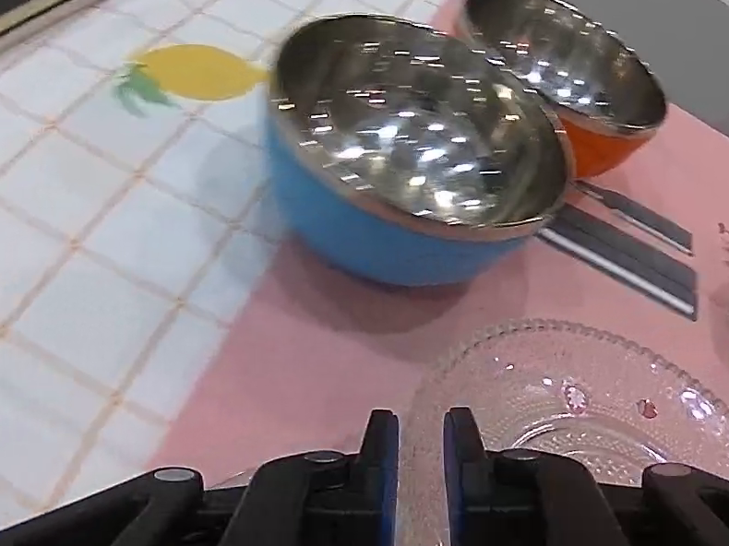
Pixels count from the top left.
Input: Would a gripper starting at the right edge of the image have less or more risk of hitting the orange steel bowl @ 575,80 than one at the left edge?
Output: more
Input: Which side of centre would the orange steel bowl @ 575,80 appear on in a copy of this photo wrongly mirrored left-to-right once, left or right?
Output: left
